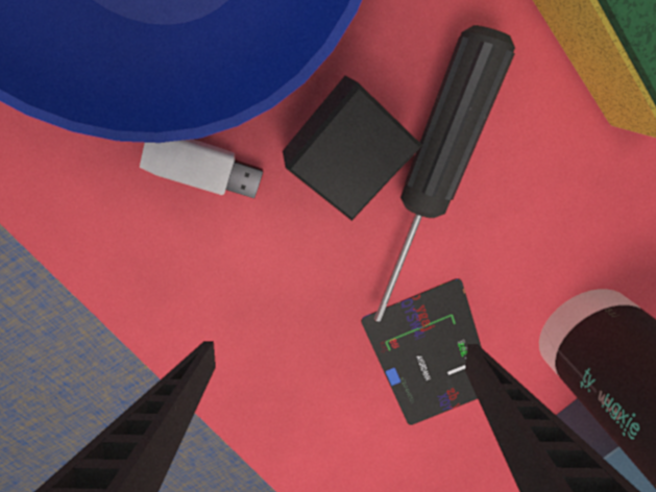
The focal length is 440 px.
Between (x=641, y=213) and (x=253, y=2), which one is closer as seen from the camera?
(x=253, y=2)

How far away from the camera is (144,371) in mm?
1055

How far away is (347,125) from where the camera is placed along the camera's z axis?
148 millimetres

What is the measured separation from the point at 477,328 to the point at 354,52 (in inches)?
5.96

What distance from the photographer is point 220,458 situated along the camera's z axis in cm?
122.0

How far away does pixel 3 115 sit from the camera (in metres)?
0.157

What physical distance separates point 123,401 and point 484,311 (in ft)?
3.605

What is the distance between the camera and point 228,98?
0.440 feet

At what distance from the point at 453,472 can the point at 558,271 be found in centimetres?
15.1

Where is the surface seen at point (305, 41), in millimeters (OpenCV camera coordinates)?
(-7, -61, 129)

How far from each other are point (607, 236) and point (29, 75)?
0.804ft

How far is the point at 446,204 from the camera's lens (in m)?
0.176

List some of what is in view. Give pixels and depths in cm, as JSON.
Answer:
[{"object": "block", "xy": [349, 148], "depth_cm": 15.1}, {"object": "plug", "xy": [201, 167], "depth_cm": 16.6}, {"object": "screwdriver", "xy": [453, 130], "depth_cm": 16.0}, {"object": "card", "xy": [426, 349], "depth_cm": 23.2}]

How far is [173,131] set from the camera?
0.415 ft

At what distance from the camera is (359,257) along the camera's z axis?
202 mm

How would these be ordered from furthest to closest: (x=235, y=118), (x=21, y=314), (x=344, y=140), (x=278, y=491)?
(x=21, y=314) → (x=278, y=491) → (x=344, y=140) → (x=235, y=118)

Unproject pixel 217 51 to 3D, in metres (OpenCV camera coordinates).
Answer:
(-0.036, -0.064, 0.144)

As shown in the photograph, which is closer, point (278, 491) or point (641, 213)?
point (641, 213)
